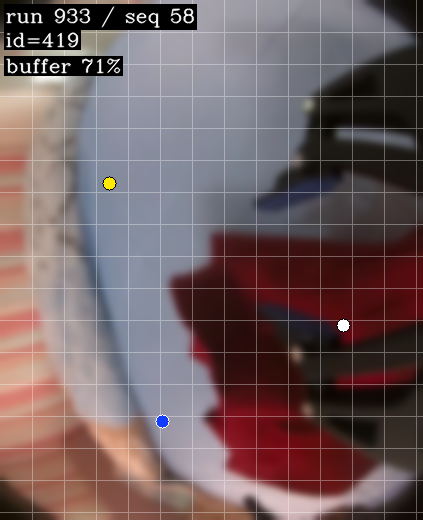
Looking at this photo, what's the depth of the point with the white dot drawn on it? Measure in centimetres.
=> 11.9 cm
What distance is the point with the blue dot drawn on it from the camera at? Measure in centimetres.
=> 39.3 cm
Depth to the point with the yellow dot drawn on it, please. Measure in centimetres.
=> 32.6 cm
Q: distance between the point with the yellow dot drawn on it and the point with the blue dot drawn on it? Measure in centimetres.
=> 58.0 cm
